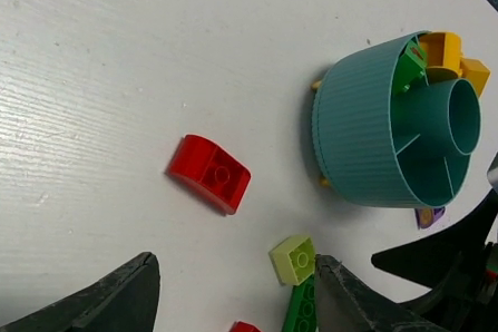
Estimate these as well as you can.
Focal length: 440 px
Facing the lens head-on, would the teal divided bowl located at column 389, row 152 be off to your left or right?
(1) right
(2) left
2
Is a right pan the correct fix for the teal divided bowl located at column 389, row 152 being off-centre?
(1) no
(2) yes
2
